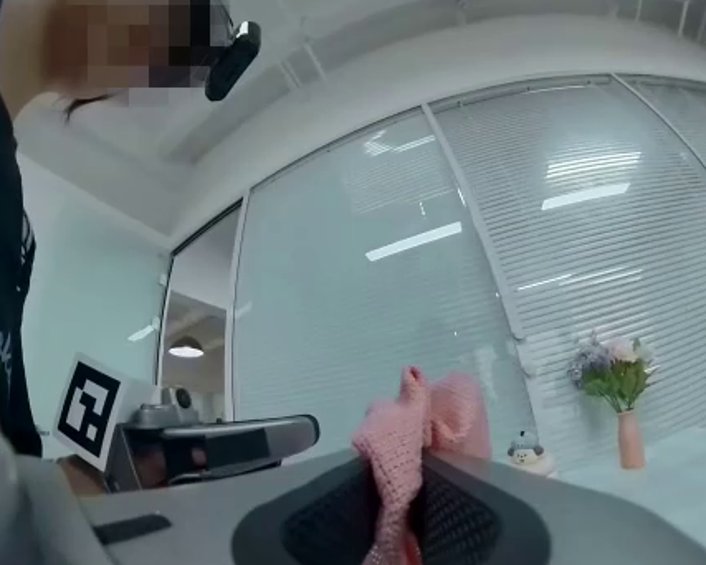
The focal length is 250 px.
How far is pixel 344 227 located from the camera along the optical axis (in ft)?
3.431

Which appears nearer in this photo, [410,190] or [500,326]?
[500,326]

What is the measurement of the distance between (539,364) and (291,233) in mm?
1117

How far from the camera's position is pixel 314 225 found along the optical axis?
1135mm

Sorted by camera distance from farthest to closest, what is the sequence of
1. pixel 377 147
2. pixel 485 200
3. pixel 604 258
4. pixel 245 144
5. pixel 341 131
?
pixel 245 144 > pixel 341 131 > pixel 377 147 > pixel 485 200 > pixel 604 258

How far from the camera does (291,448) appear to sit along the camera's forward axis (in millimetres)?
146

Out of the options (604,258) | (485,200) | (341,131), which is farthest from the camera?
(341,131)

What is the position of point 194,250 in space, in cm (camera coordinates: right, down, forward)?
(-125.8, -28.2, 189.3)

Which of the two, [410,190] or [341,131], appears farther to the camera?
[341,131]

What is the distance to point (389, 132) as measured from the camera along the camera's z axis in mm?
1195

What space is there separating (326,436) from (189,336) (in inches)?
78.75

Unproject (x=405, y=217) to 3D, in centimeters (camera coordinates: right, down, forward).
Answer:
(19.3, -24.9, 92.2)

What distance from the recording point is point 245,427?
0.141m

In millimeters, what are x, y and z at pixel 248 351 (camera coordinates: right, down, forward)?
(-456, 282, 1033)

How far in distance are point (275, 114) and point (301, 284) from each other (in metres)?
1.790

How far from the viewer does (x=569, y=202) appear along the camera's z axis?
2.093 feet

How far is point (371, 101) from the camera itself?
1416 mm

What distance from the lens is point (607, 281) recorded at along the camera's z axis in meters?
0.493

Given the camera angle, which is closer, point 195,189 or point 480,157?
point 480,157

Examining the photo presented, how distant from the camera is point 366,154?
1.194 metres

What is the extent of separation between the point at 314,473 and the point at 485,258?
78.3 cm

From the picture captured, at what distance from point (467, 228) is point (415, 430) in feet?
2.693

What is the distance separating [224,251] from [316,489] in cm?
214.7
